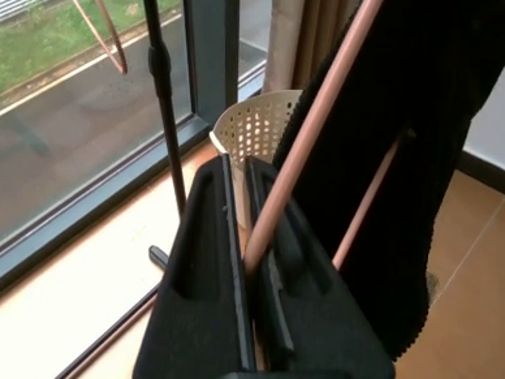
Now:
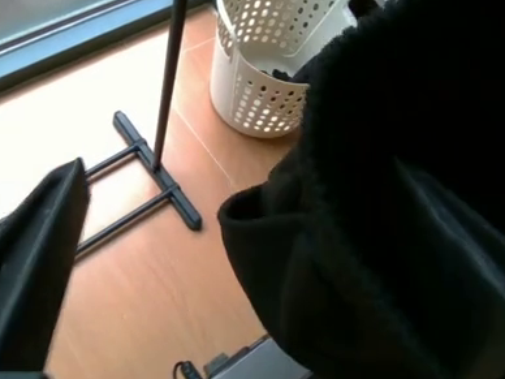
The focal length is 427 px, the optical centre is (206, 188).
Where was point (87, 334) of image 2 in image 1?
out of view
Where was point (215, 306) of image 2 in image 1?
out of view
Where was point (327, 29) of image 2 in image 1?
hidden
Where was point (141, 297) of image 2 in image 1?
out of view
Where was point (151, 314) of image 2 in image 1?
out of view
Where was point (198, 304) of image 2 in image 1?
out of view
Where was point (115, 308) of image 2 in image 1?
out of view
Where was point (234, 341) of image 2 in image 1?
out of view
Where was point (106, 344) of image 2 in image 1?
out of view
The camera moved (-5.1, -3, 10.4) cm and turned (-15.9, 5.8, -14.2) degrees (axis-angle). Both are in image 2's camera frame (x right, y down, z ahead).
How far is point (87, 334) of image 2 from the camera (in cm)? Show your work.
Match in image 1: out of view, so can't triangulate
Depth: about 97.3 cm
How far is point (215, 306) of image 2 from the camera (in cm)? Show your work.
Match in image 1: out of view, so can't triangulate
Depth: about 103.8 cm
